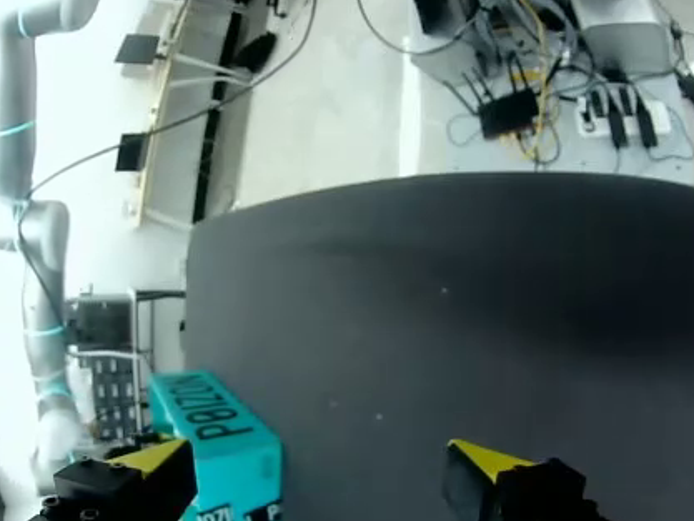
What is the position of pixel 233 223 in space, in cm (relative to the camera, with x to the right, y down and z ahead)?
(-24.2, -8.4, 73.2)

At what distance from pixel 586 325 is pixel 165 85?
9.938ft

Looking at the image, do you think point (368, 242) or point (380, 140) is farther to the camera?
point (380, 140)

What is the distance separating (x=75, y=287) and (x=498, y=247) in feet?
10.646

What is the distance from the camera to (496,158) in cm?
95.8

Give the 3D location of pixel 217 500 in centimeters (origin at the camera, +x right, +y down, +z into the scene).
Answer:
(-20.4, 37.5, 43.5)

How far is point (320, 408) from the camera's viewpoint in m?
0.451

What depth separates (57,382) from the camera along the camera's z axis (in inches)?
19.42

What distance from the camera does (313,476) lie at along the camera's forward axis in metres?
0.450

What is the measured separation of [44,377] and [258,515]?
1.665 ft

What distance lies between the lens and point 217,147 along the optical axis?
10.412ft

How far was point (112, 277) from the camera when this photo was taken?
2605 millimetres

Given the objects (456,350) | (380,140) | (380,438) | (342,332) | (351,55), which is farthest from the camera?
(351,55)

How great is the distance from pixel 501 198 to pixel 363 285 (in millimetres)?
191

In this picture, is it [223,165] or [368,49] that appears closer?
[368,49]

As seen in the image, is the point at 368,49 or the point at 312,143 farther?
the point at 312,143

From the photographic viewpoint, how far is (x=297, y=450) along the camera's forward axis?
48.9 cm

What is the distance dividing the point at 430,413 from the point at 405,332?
3.47 inches

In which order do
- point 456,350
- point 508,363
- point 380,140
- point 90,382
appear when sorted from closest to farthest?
point 508,363, point 456,350, point 380,140, point 90,382

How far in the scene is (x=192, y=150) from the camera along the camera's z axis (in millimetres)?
3112

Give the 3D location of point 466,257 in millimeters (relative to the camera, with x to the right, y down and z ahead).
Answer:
(110, -5, 311)

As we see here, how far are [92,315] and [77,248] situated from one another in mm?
671

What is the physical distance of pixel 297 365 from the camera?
19.80 inches
